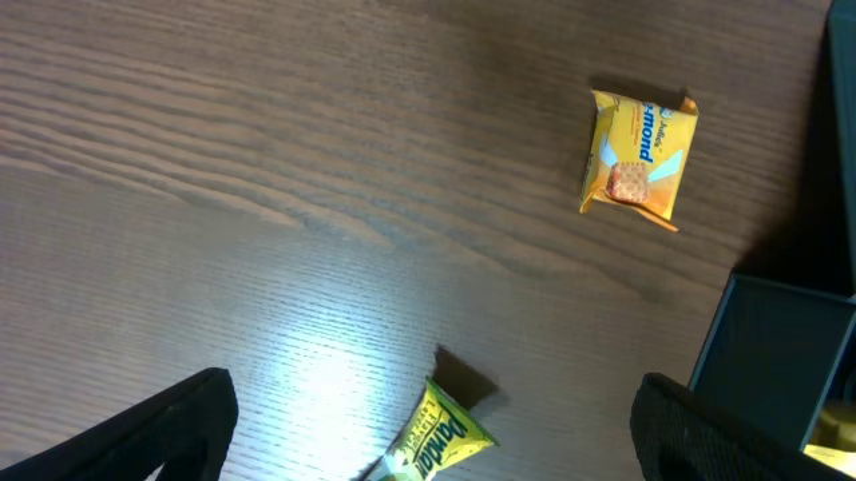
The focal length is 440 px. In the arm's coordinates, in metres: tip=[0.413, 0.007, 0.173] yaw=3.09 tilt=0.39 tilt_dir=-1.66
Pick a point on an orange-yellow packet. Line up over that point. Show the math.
Orange-yellow packet: pixel (641, 154)
Where the gripper would land: (425, 275)
Offset right in the picture ≈ 0.119 m
Offset up in the picture ≈ 0.073 m
Picture right, in the arm's axes = (cos(yaw), sin(yaw)) = (cos(3.09), sin(3.09)) = (-0.999, 0.052)
Picture up, in the arm's axes = (-sin(yaw), cos(yaw)) = (-0.052, -0.999)
Move = offset right × picture right + offset up × picture up = 0.119 × (-0.999, 0.052) + 0.073 × (-0.052, -0.999) = (-0.123, -0.067) m
Goal = tip + move = (0.413, 0.007) + (-0.123, -0.067) = (0.290, -0.060) m
Distance to move = √((-0.123)² + (-0.067)²) = 0.140 m
Already lined up (within 0.02 m)? 0.140 ≥ 0.02, so no
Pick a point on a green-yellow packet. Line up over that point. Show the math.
Green-yellow packet: pixel (442, 438)
Where the gripper would land: (425, 275)
Offset right in the picture ≈ 0.010 m
Offset up in the picture ≈ -0.090 m
Picture right, in the arm's axes = (cos(yaw), sin(yaw)) = (cos(3.09), sin(3.09)) = (-0.999, 0.052)
Picture up, in the arm's axes = (-sin(yaw), cos(yaw)) = (-0.052, -0.999)
Move = offset right × picture right + offset up × picture up = 0.010 × (-0.999, 0.052) + (-0.090) × (-0.052, -0.999) = (-0.005, 0.090) m
Goal = tip + move = (0.413, 0.007) + (-0.005, 0.090) = (0.408, 0.097) m
Distance to move = √((-0.005)² + 0.090²) = 0.090 m
Already lined up (within 0.02 m)? 0.090 ≥ 0.02, so no
